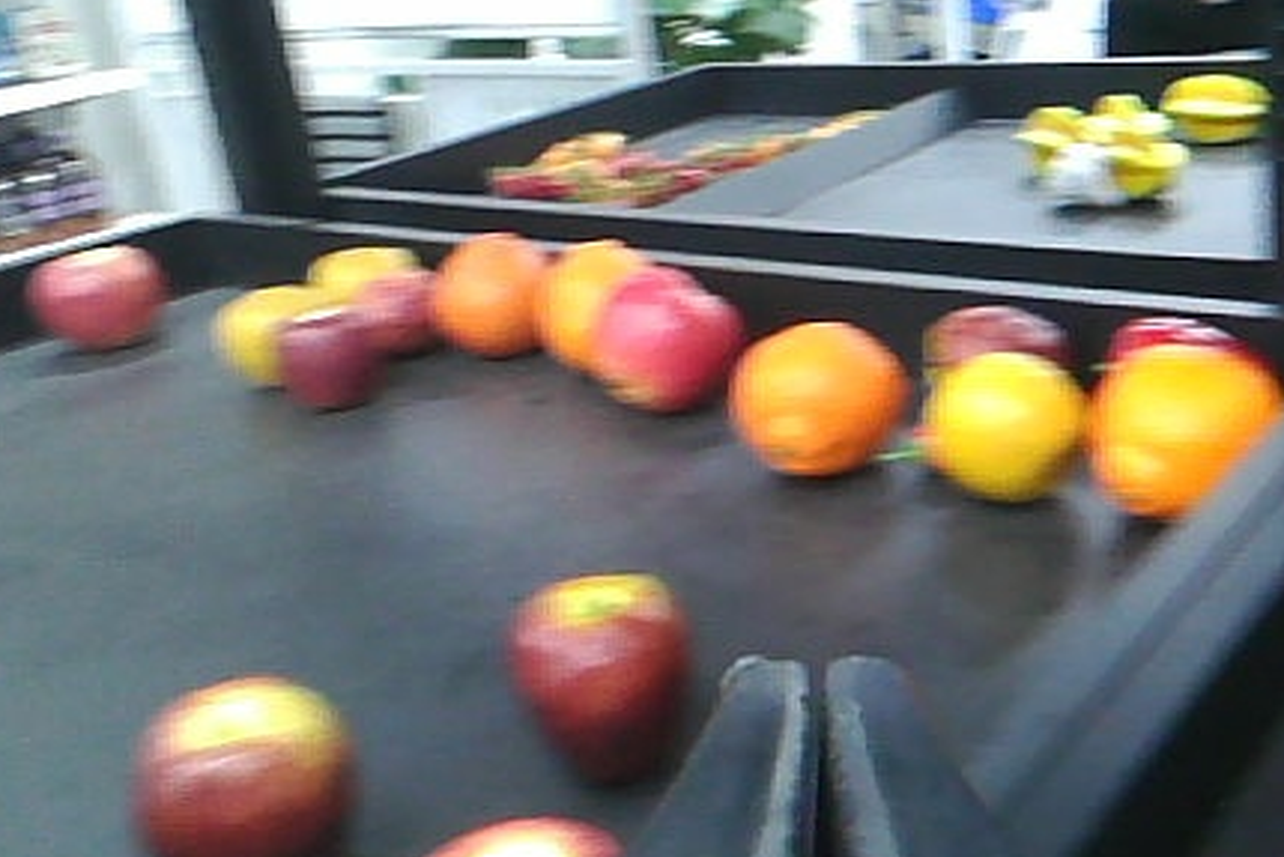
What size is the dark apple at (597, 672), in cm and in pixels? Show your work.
Real size ≈ 7.9 cm
Opposite edges: (597, 577), (597, 780)
Size in pixels = 780 - 577 = 203 px
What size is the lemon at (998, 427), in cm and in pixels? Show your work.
Real size ≈ 8.4 cm
Opposite edges: (924, 427), (1082, 427)
Size in pixels = 1082 - 924 = 158 px
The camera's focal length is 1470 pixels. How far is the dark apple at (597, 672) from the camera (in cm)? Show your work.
Depth = focal length × real size / size in pixels = 1470 × 7.9 / 203 = 57.2 cm
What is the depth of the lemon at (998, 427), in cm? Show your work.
Depth = focal length × real size / size in pixels = 1470 × 8.4 / 158 = 78.2 cm
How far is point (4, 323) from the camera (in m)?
1.305
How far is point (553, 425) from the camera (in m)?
0.997
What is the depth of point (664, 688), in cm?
57.2
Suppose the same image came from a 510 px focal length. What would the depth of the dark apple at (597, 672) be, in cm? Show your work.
Depth = focal length × real size / size in pixels = 510 × 7.9 / 203 = 19.8 cm
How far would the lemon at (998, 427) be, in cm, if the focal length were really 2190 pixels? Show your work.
Depth = focal length × real size / size in pixels = 2190 × 8.4 / 158 = 116.4 cm
